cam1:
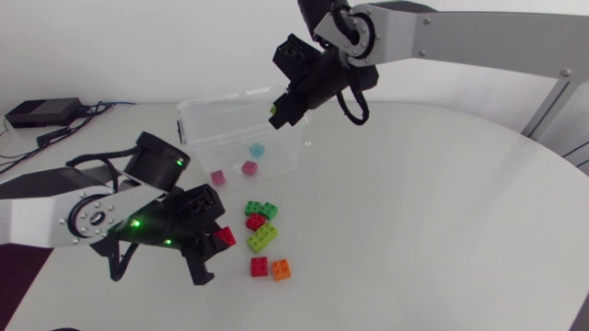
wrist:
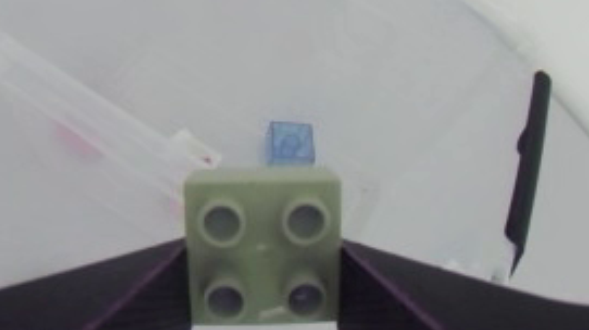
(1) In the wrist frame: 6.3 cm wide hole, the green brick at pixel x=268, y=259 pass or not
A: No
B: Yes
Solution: B
